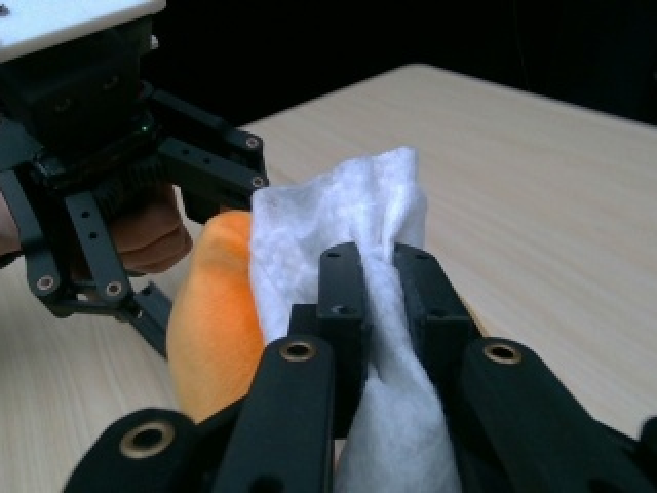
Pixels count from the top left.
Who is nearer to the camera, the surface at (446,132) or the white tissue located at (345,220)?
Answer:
white tissue located at (345,220)
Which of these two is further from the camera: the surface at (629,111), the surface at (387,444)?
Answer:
surface at (629,111)
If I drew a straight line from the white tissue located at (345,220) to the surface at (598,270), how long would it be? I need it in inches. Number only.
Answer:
9.9
